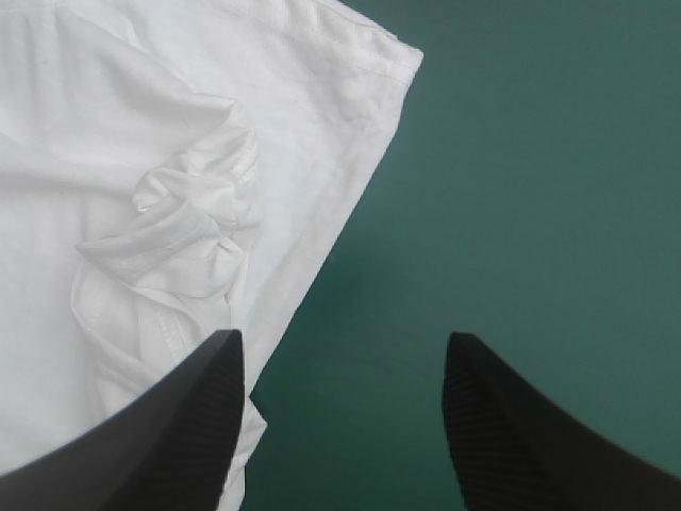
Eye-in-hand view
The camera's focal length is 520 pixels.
camera distance: point (233, 378) less than point (395, 460)? (Y/N)
Y.
camera distance: point (96, 472) less than point (360, 254)? (Y/N)
Y.
camera distance: the T-shirt near (160, 159) less than point (43, 461)? (Y/N)
N.
How far is point (161, 317) from me, looking through this camera?
Roughly 22 cm.
Can you tell how far point (227, 228) is from the camera?
Point (227, 228) sits about 23 cm away.
